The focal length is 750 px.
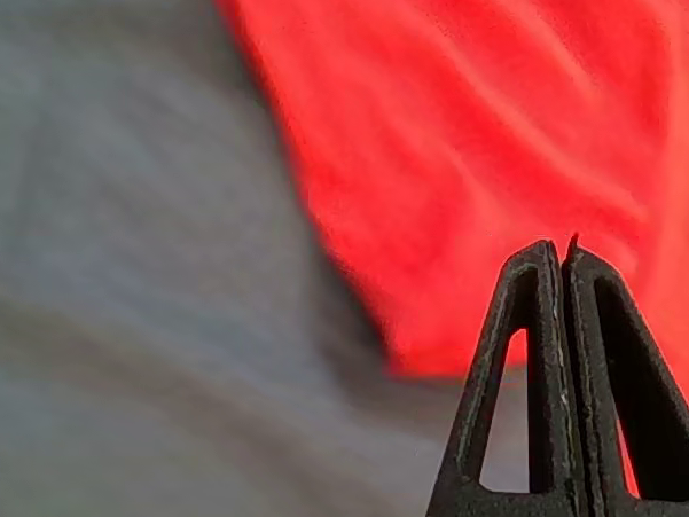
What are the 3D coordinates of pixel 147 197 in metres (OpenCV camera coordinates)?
(-0.042, -0.013, 0.178)

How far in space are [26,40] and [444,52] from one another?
9.6 cm

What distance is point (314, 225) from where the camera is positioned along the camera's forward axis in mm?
188

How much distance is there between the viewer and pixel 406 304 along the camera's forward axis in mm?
183

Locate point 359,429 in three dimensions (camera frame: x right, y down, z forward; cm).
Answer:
(0.4, 4.0, 17.5)

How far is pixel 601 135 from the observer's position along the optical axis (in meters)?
0.217

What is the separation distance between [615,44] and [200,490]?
174 millimetres

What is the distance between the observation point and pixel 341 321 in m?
0.181

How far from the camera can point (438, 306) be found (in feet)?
0.604

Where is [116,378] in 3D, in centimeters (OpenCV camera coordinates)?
(-4.5, 2.5, 16.4)

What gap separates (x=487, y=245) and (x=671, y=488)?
11.5 cm

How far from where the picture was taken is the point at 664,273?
21.8 centimetres

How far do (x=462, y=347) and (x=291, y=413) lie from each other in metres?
0.045

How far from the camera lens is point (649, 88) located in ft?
0.744

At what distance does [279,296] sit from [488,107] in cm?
7.7

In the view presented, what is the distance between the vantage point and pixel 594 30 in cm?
22.2

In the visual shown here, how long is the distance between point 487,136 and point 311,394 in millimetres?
85

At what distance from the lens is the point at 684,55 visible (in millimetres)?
242
